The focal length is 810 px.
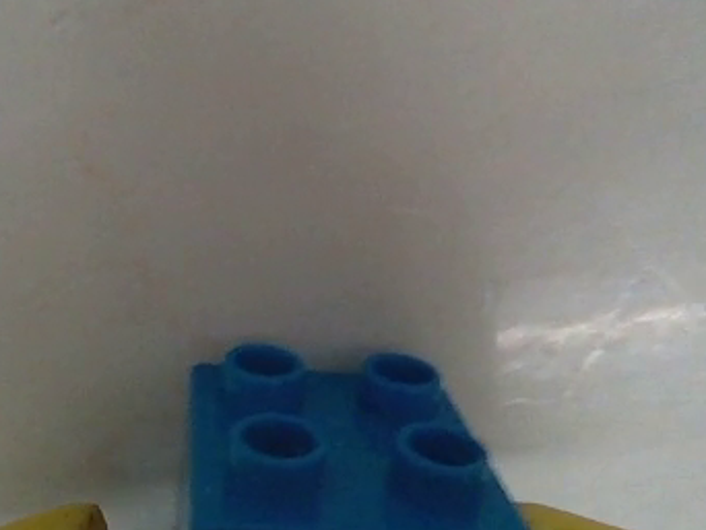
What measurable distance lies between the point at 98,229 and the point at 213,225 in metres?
0.01

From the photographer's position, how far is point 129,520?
0.10 m

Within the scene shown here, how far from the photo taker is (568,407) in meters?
0.11

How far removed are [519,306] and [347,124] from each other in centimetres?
3.2

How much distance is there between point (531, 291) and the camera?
0.10 meters

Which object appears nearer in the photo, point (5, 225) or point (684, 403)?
point (5, 225)

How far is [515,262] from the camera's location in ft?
0.33

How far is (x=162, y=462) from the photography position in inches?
3.98

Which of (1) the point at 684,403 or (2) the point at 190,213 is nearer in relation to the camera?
(2) the point at 190,213

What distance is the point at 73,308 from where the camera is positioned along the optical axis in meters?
0.09

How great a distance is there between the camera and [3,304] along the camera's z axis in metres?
0.09

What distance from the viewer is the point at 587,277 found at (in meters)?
0.10

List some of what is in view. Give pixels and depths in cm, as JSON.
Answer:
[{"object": "blue brick", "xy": [335, 462], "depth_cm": 8.1}]

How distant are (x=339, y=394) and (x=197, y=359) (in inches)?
0.70

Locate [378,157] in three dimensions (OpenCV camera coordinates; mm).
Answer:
(3, -12, 93)

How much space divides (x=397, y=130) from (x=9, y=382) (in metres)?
0.05

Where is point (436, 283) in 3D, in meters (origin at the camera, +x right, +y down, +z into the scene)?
(0.010, 0.002, 0.100)
